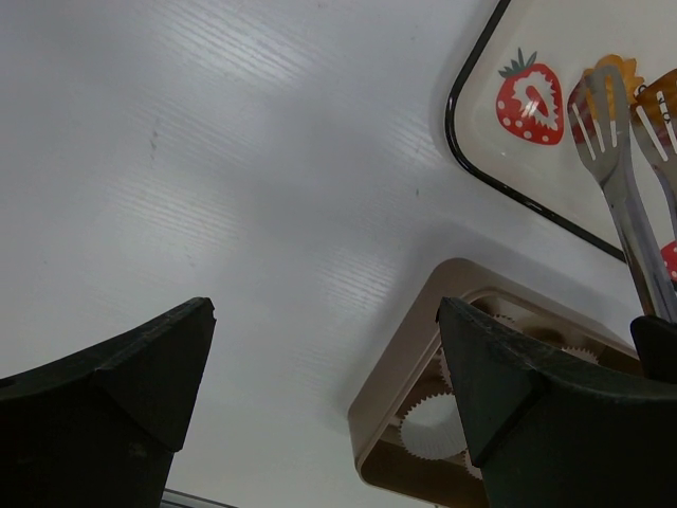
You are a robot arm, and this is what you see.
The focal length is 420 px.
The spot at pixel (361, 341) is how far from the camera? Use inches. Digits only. 13.3
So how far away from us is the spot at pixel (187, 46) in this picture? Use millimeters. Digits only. 249
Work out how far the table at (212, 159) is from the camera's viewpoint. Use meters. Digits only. 0.275
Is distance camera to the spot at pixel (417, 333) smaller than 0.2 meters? no
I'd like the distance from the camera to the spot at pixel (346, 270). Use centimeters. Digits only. 31.4
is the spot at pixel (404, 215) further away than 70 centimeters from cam no
